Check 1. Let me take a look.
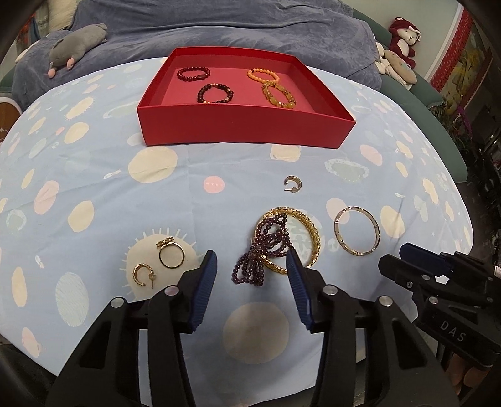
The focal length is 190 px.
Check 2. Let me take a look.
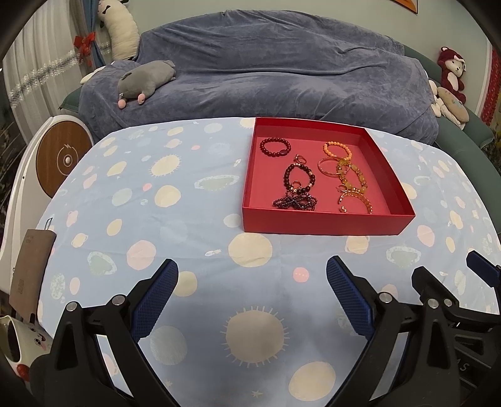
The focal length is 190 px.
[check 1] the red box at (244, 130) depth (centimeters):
19
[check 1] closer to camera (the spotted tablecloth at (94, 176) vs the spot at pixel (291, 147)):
spotted tablecloth at (94, 176)
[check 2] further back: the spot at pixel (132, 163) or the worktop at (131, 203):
spot at pixel (132, 163)
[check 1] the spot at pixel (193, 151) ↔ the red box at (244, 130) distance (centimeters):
6
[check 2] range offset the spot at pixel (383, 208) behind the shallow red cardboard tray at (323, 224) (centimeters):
4
